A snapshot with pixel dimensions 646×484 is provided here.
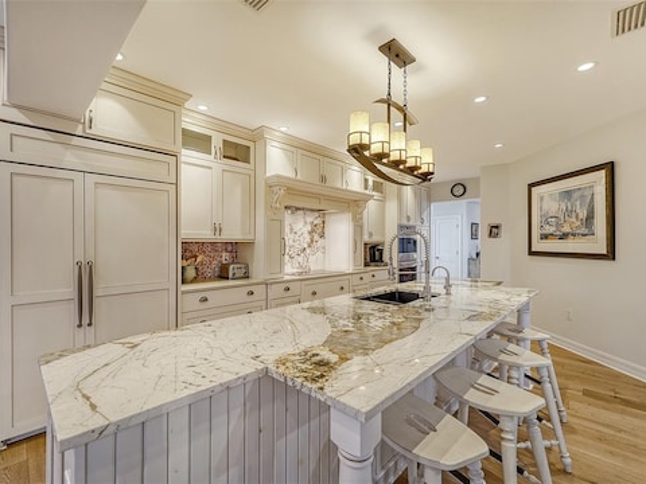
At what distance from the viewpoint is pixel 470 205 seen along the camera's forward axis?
7.52 metres

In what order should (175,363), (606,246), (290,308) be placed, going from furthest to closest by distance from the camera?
(606,246) > (290,308) > (175,363)

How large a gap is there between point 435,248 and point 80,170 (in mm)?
7073

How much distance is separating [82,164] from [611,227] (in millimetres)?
4781

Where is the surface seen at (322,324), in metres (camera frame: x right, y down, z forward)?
(-0.01, 0.40, 1.60)

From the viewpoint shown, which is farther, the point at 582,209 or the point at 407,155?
the point at 582,209

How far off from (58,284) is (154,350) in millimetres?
1330

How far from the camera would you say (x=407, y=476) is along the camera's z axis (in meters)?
1.82

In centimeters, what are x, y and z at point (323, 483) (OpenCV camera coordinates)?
(0, 103, 141)

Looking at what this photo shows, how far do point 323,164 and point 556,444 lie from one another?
3.34 m

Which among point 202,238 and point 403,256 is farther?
point 403,256

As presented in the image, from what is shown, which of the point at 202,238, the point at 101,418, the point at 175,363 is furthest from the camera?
the point at 202,238

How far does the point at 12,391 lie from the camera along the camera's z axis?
1.88m

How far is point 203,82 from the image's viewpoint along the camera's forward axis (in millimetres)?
2442

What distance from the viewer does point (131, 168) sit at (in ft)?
7.64

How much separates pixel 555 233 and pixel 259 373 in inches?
177

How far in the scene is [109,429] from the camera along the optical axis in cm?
74

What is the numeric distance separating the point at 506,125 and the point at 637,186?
4.30 ft

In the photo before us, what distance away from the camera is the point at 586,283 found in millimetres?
3844

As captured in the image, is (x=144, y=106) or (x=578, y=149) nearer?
(x=144, y=106)

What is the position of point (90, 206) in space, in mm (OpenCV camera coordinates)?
(-1545, -236, 2129)

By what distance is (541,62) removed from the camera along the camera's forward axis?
2286mm

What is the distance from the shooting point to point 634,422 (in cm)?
240
